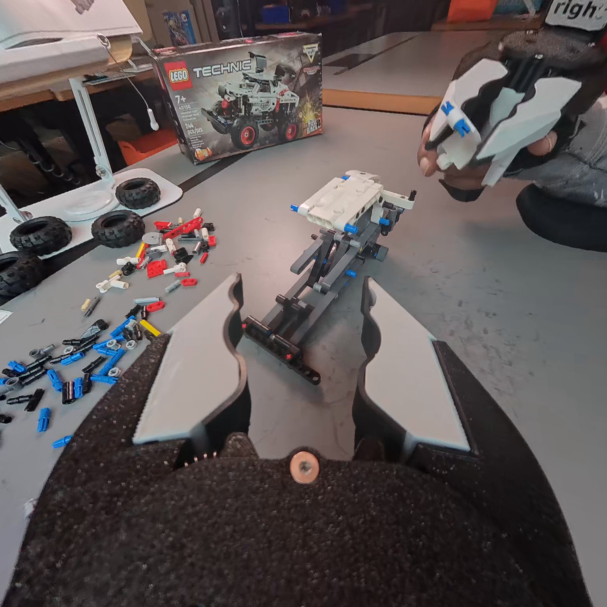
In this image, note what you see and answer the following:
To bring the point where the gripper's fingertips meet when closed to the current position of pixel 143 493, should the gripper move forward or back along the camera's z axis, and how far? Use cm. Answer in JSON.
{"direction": "back", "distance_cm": 10.2}

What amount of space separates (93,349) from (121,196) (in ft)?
0.76

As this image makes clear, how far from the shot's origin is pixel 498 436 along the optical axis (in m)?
0.06

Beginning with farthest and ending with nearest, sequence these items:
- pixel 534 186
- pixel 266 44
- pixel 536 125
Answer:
pixel 266 44
pixel 534 186
pixel 536 125

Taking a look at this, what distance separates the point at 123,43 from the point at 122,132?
212.0cm

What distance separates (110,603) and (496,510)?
6.6 centimetres

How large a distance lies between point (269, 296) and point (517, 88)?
26.4 cm

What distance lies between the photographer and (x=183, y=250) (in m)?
0.29

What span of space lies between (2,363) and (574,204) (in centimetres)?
58.1

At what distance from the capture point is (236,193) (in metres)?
0.39

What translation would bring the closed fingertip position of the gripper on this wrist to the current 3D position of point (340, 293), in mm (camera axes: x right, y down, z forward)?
(37, 4, 96)

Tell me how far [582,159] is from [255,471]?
380mm

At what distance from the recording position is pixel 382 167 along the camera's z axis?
41.5cm

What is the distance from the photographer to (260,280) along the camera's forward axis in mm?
265

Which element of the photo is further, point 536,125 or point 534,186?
point 534,186

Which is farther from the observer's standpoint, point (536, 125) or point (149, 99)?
point (149, 99)

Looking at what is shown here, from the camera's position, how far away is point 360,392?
0.07m

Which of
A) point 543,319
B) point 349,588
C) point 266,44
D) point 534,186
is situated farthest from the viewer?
point 266,44

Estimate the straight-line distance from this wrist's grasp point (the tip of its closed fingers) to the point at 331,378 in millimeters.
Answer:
86

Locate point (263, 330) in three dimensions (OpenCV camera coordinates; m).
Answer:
(-0.033, 0.022, 0.207)

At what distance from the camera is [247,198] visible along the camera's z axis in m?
0.37

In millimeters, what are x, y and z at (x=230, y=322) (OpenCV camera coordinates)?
(-28, 7, 99)

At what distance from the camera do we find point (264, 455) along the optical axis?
6.46 inches

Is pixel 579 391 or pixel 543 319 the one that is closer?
pixel 579 391

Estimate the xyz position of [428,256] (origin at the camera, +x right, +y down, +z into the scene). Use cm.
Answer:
(13.6, -5.0, 27.5)

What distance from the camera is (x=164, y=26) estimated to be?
6.042 feet

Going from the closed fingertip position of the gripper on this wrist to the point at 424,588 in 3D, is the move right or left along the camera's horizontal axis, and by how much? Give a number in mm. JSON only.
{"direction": "right", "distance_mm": 18}
